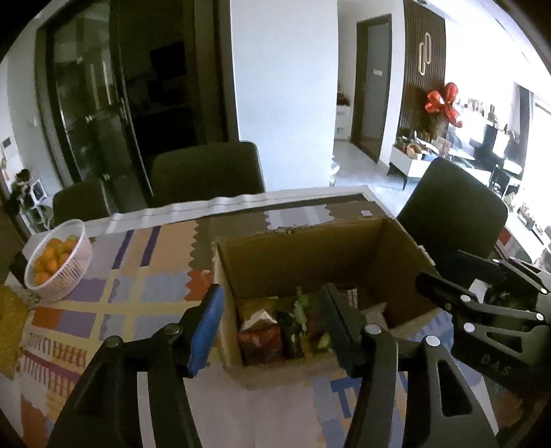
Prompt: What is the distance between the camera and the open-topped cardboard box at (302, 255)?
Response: 27.4cm

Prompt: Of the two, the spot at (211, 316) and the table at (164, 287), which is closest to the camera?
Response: The spot at (211, 316)

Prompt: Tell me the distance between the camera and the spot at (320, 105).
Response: 114.0cm

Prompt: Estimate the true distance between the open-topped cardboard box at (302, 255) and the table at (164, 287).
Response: 27.1cm

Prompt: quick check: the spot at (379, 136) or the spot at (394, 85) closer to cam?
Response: The spot at (394, 85)

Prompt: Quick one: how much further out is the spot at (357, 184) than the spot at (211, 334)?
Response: 205.8cm

